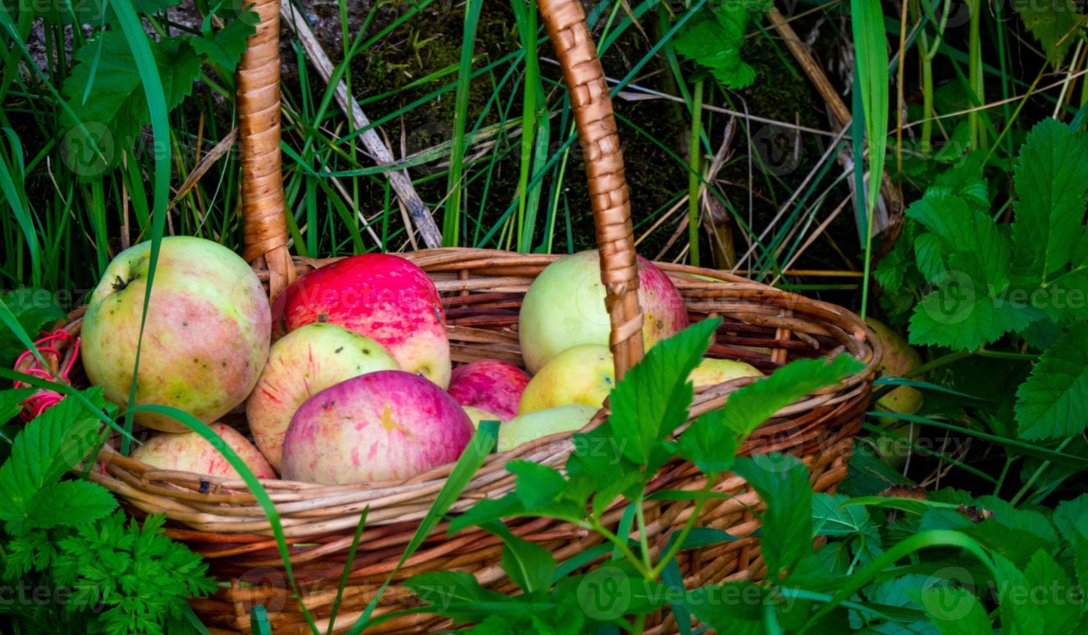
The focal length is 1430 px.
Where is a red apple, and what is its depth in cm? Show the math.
Position in the image: (373, 429)
Endpoints: (284, 447), (467, 415)
Apparent size = sqrt((467 - 284)**2 + (447 - 415)**2) = 186 px
True size ~ 7.2 cm
Distance from the camera = focal length * true size / apparent size = 1430 * 7.2 / 186 = 55.4 cm
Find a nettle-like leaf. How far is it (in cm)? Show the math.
Position in the image: (658, 391)
Endpoints: (621, 452), (704, 320)
Apparent size = sqrt((704 - 621)**2 + (452 - 320)**2) = 156 px
True size ~ 4.9 cm
Distance from the camera = focal length * true size / apparent size = 1430 * 4.9 / 156 = 44.9 cm
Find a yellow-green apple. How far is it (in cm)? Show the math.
Position in the image: (179, 330)
Endpoints: (83, 364), (266, 297)
Apparent size = sqrt((266 - 83)**2 + (364 - 297)**2) = 195 px
True size ~ 8.0 cm
Distance from the camera = focal length * true size / apparent size = 1430 * 8.0 / 195 = 58.7 cm
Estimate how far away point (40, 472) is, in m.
0.505
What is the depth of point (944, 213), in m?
0.615
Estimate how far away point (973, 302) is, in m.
0.614
